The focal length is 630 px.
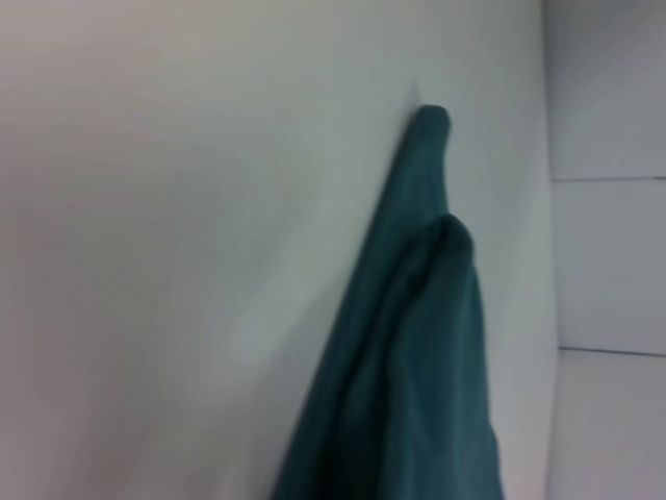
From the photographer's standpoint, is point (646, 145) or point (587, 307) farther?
point (587, 307)

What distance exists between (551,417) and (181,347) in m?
1.051

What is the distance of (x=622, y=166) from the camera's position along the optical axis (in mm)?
955

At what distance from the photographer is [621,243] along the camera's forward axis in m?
1.028

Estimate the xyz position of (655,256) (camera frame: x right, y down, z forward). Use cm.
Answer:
(52.7, 0.4, 102.5)

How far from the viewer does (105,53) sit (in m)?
0.127

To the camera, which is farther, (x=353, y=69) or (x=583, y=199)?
(x=583, y=199)

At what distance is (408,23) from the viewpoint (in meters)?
0.312

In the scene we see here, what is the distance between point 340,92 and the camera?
0.772 ft

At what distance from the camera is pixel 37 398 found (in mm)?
113

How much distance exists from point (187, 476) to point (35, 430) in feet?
0.162

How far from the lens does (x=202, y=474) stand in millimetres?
158

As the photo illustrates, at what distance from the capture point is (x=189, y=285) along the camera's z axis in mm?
152

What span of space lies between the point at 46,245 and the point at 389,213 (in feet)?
0.607

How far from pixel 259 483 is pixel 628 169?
0.923 m

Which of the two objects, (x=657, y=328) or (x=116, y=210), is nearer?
(x=116, y=210)

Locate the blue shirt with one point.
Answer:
(406,374)

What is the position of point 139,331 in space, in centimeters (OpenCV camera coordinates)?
(-4.0, 1.7, 13.6)
